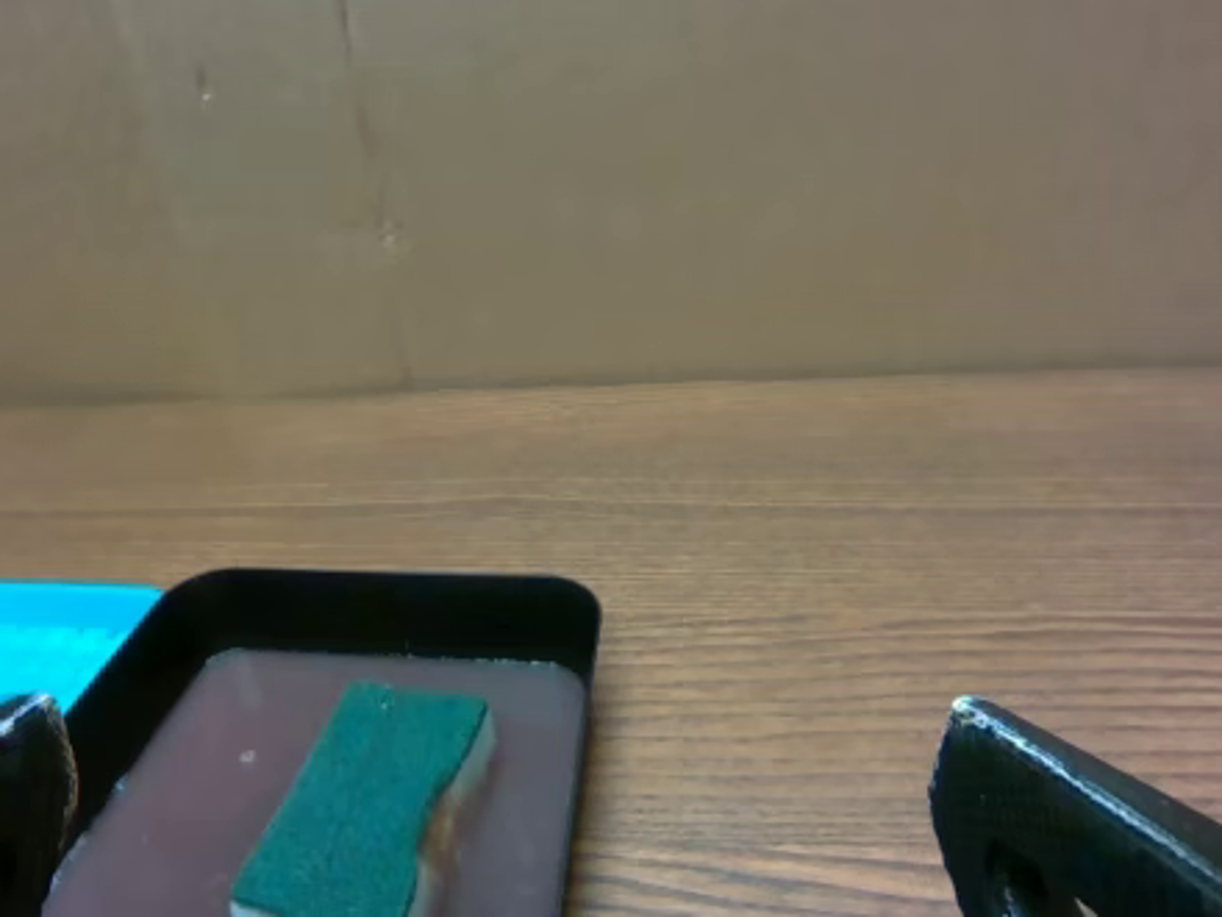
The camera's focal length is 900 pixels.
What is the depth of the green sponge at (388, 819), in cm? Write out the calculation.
True size ≈ 5.3 cm
Edges: (296, 783), (448, 843)
Size in the image = √((448 − 296)² + (843 − 783)²) = 163 px
Distance = focal length × true size / size in the image = 900 × 5.3 / 163 = 29.3 cm
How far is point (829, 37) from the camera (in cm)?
51.0
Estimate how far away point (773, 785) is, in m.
0.31
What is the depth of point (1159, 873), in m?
0.06
